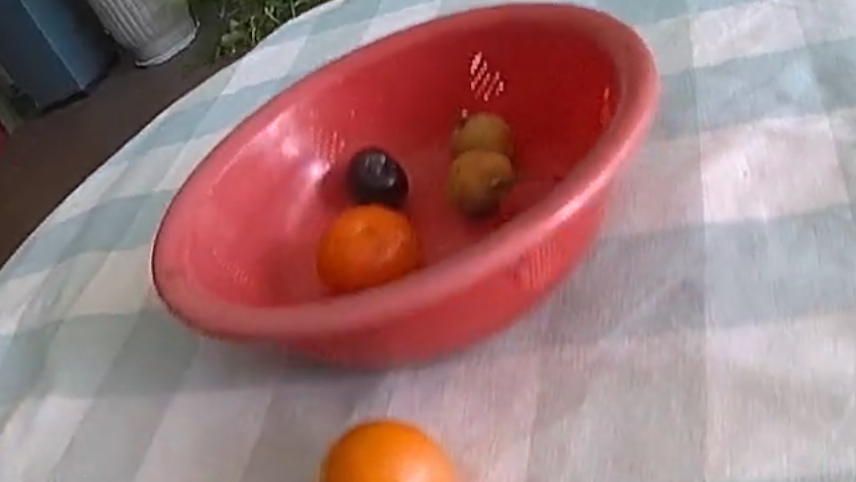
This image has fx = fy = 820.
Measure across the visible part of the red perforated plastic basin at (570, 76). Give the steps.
Actual span ≈ 17.2 cm
Edges: (177, 315), (655, 76)
Span in the image = √((655 − 177)² + (315 − 76)²) = 534 px
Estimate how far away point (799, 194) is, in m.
0.264
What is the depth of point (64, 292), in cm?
43.8
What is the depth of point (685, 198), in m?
0.286
